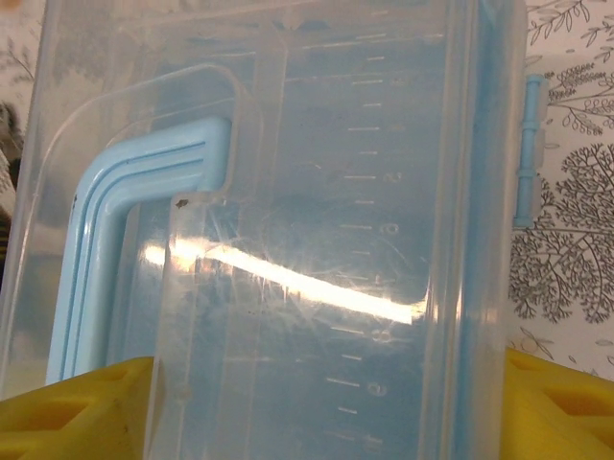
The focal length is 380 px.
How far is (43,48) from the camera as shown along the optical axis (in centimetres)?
31.9

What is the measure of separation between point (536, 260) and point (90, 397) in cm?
18.0

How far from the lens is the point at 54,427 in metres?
0.07

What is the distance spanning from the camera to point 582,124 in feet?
0.56

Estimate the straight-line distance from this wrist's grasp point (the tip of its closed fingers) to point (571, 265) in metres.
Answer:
0.14

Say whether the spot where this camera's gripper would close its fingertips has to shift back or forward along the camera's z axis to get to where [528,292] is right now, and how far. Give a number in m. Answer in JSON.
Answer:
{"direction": "forward", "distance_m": 0.079}

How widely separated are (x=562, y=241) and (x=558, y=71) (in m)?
0.08

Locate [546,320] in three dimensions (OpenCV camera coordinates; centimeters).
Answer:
(10.7, 4.1, 16.8)

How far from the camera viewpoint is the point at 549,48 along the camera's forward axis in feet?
0.59

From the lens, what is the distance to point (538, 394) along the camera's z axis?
6.8 cm

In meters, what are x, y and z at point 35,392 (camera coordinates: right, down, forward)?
(-0.053, 0.032, 0.072)

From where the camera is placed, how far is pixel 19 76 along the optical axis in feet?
1.10

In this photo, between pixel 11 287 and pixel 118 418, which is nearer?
pixel 118 418

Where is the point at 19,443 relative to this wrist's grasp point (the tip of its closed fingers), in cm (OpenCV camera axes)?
(-4.6, -0.2, -3.6)

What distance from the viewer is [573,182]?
170 millimetres

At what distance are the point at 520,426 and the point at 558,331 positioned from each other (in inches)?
4.67

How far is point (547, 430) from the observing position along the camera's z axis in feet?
0.21

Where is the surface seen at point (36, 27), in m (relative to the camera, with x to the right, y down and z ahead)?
(-0.246, -0.183, 0.334)

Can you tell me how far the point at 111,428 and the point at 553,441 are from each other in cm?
7.9

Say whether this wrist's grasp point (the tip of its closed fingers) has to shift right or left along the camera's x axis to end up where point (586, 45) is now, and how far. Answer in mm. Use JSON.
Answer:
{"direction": "right", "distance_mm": 129}

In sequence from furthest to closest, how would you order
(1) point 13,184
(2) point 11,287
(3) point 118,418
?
(1) point 13,184, (2) point 11,287, (3) point 118,418

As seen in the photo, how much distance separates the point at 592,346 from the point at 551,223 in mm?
56

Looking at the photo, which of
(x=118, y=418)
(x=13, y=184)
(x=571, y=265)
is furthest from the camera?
(x=13, y=184)

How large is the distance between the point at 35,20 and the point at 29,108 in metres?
0.09

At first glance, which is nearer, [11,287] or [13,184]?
[11,287]

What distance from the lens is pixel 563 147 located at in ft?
0.57

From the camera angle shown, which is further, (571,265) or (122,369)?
(571,265)
